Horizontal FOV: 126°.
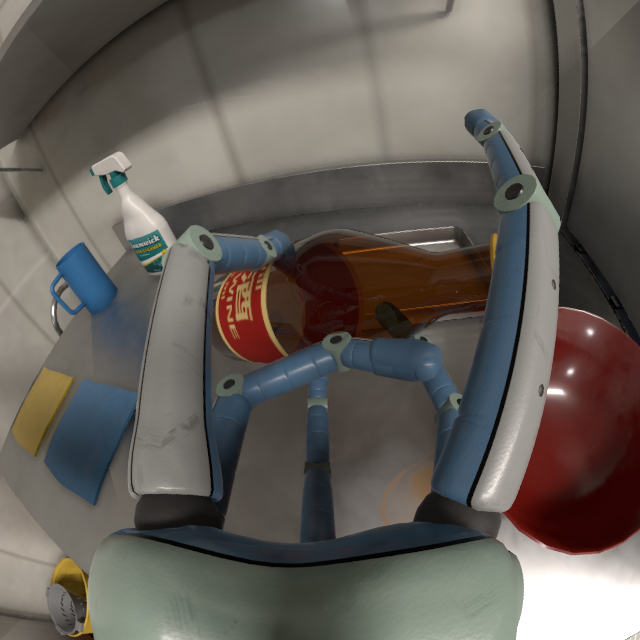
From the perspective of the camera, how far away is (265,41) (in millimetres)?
324

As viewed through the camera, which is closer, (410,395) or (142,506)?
(142,506)

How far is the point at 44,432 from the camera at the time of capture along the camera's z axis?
1.012ft

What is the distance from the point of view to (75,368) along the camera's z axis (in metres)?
0.41

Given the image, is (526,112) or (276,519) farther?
(526,112)

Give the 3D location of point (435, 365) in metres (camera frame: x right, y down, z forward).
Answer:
(0.040, 0.016, 0.095)

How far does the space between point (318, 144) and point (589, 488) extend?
2.020 feet

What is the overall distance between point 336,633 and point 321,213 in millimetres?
591

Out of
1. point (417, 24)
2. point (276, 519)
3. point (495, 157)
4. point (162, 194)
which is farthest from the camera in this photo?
point (162, 194)

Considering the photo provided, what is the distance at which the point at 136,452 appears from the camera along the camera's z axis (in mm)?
36

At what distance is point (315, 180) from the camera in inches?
19.94

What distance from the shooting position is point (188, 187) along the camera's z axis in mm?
566

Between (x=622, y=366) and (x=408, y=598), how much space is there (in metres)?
0.30

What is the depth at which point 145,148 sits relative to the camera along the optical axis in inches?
19.32

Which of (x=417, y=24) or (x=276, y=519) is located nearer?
(x=276, y=519)

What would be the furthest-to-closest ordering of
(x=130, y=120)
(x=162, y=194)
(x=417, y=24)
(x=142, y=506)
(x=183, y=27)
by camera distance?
(x=162, y=194)
(x=130, y=120)
(x=183, y=27)
(x=417, y=24)
(x=142, y=506)

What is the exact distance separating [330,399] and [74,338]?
57.9 centimetres

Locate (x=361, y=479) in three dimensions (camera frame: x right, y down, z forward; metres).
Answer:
(0.035, 0.136, 0.221)

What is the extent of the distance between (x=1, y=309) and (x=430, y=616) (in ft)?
4.20

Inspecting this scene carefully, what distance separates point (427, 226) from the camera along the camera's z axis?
0.45m

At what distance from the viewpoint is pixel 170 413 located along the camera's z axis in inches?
1.64

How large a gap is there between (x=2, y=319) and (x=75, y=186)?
574 mm

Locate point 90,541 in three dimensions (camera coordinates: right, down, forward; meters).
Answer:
(-0.270, 0.260, 0.193)
